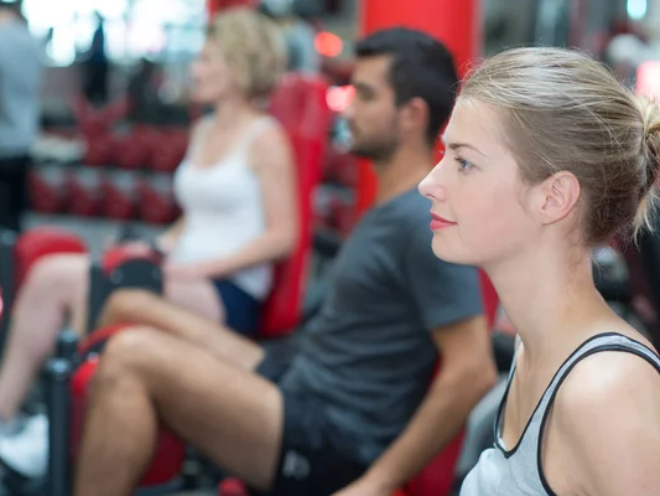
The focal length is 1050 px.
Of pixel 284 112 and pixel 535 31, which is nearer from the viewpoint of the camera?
pixel 284 112

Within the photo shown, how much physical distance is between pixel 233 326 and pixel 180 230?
0.46m

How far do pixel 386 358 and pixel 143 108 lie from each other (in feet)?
31.0

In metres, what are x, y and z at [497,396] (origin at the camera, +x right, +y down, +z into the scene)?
(0.35, 0.31, 2.22)

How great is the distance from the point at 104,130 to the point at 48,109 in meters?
3.89

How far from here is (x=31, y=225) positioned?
7.23 m

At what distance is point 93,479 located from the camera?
1825mm

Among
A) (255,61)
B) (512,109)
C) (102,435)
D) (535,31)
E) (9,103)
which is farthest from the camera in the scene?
(535,31)

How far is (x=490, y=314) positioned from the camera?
1.96 meters

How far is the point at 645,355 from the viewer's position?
3.25 feet

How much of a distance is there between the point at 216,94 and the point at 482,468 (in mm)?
1837

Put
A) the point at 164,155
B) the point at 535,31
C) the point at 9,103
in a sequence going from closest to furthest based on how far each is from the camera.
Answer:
the point at 9,103, the point at 164,155, the point at 535,31

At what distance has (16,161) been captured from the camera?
184 inches

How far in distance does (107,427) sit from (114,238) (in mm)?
1375

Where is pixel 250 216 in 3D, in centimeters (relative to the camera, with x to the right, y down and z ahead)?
(-21, -8, 272)

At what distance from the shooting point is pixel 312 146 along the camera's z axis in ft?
9.11

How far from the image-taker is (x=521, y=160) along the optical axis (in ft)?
3.58

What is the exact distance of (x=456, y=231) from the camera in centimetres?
114

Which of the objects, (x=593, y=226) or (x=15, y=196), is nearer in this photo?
(x=593, y=226)

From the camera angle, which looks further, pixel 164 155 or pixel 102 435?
pixel 164 155

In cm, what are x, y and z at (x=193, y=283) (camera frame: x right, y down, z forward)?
(-34, 9, 262)

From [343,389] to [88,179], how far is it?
19.5 ft

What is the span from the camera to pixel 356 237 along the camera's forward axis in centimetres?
191
